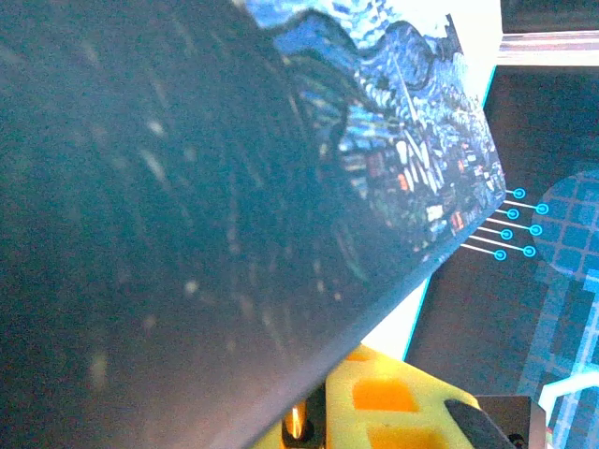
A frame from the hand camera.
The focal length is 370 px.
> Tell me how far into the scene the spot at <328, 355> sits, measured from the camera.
Estimated at 5.7 centimeters.
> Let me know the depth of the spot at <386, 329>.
I'd say 48.9 centimeters.
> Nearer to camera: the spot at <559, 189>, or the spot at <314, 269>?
That would be the spot at <314, 269>.
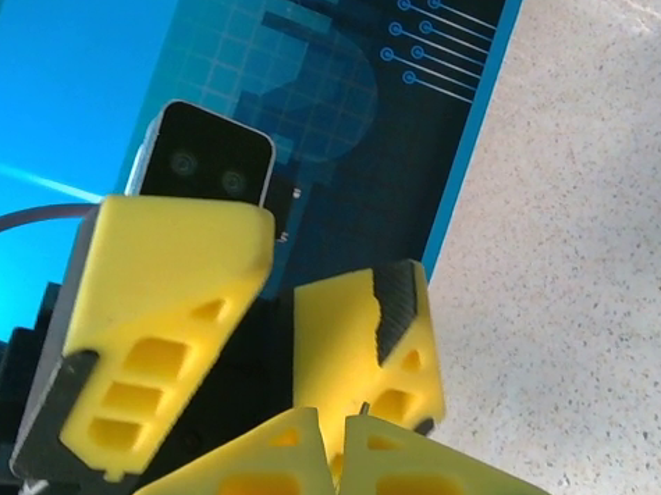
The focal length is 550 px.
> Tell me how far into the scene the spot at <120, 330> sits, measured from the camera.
Estimated at 9.2 centimeters.
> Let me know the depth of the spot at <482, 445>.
I'd say 44.9 centimeters.
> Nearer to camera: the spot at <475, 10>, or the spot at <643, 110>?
That would be the spot at <643, 110>.
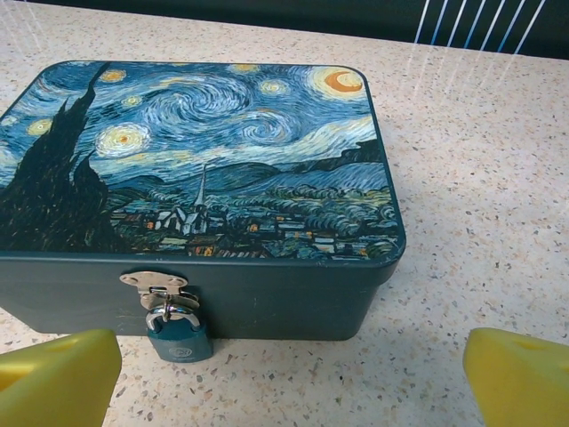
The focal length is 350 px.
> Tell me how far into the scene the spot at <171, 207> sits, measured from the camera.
Estimated at 12.7 centimeters.
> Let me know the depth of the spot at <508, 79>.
I'd say 33.4 centimeters.
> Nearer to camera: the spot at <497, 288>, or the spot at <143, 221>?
That would be the spot at <143, 221>.
